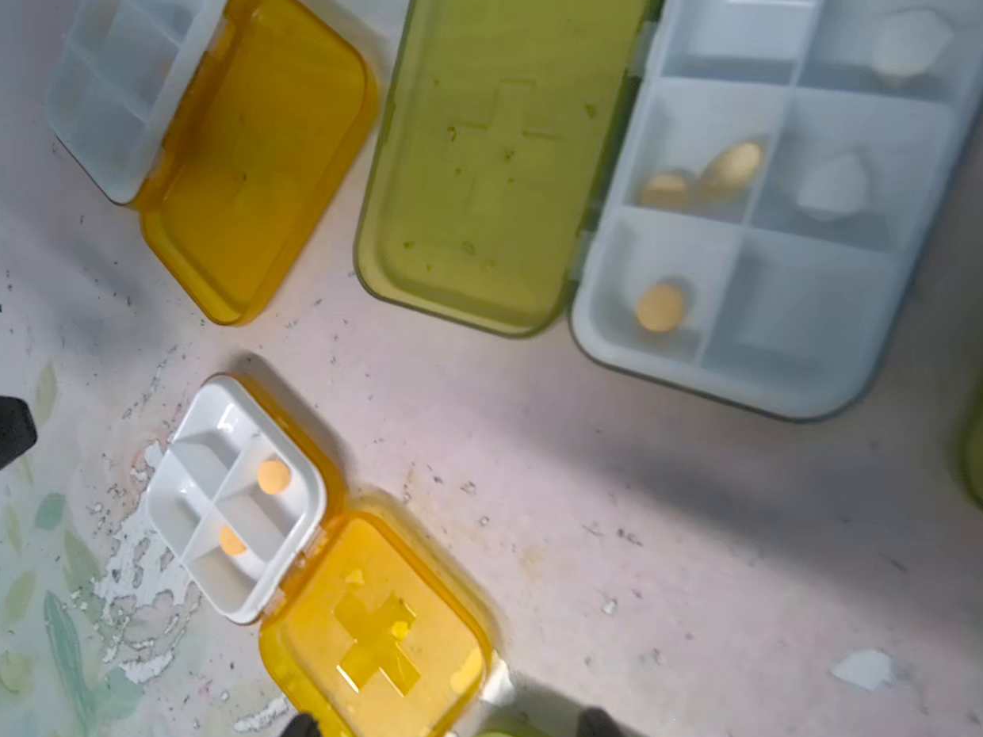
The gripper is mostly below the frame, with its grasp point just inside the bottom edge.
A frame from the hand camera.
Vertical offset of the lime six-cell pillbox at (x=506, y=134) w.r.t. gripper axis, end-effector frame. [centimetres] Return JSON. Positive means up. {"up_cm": 8.9}
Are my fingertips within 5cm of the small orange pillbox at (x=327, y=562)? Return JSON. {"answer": false}
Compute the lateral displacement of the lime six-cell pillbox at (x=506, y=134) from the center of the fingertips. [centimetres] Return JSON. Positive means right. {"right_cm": 2.1}
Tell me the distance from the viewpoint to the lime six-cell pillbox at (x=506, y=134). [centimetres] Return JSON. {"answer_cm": 16.2}
